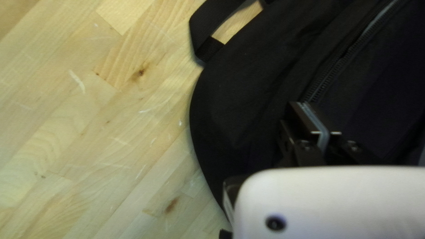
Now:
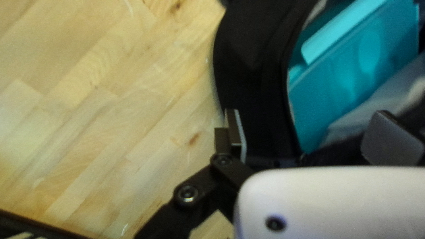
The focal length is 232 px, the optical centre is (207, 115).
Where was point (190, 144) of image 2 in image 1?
[167, 212]
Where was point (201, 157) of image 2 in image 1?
[182, 221]
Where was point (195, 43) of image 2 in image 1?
[165, 107]
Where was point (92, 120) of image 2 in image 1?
[42, 213]
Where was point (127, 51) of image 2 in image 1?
[80, 130]
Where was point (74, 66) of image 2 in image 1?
[11, 159]
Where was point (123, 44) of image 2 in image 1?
[74, 124]
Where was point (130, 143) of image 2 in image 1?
[94, 226]
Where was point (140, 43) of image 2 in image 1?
[97, 119]
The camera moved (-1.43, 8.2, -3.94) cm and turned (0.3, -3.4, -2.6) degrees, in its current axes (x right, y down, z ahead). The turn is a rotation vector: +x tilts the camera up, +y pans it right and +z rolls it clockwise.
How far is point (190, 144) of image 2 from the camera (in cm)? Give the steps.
Match in image 1: (167, 212)
Lens distortion: small
Without the rotation = (167, 212) rotated by (-0.3, 3.4, 2.6) degrees = (177, 211)
Disparity in y = 211 − 144 = 67 px
Pixels from centre = 211 − 115 = 96 px
Depth = (focal length × move down − pixels from centre × move ahead) ÷ disparity = (232 × 8.2 − 96 × (-3.94)) ÷ 67 = (1902.4 − (-378.24)) ÷ 67 = 2280.64 ÷ 67 = 34.0 cm
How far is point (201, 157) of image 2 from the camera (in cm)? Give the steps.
Match in image 1: (182, 221)
Lens distortion: small
Without the rotation = (182, 221) rotated by (-0.3, 3.4, 2.6) degrees = (191, 221)
Disparity in y = 221 − 157 = 64 px
Pixels from centre = 221 − 115 = 106 px
Depth = (focal length × move down − pixels from centre × move ahead) ÷ disparity = (232 × 8.2 − 106 × (-3.94)) ÷ 64 = (1902.4 − (-417.64)) ÷ 64 = 2320.04 ÷ 64 = 36.3 cm
